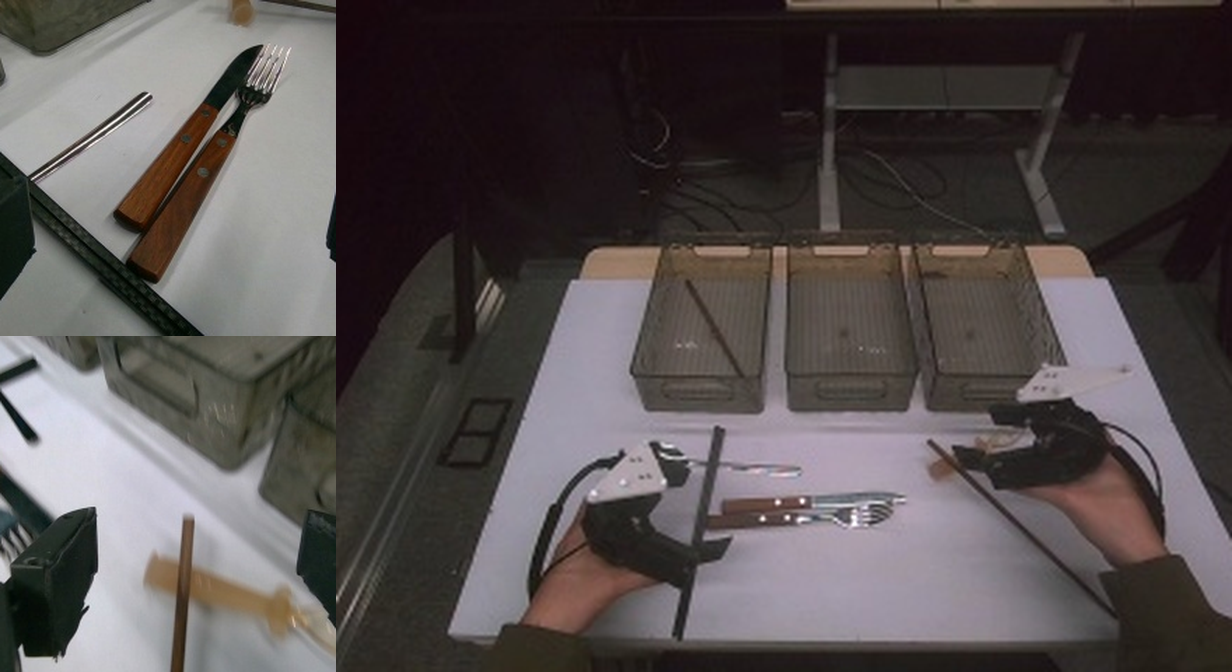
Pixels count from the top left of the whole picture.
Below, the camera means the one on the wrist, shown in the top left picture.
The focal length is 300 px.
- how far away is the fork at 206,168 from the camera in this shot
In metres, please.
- Roughly 0.163 metres.
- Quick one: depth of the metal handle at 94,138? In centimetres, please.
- The metal handle at 94,138 sits about 17.7 centimetres away.
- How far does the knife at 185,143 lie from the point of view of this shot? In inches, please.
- The knife at 185,143 sits about 6.8 inches away.
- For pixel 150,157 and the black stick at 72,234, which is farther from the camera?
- My answer is pixel 150,157.
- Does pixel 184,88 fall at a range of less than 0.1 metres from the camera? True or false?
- False
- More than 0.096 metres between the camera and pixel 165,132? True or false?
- True
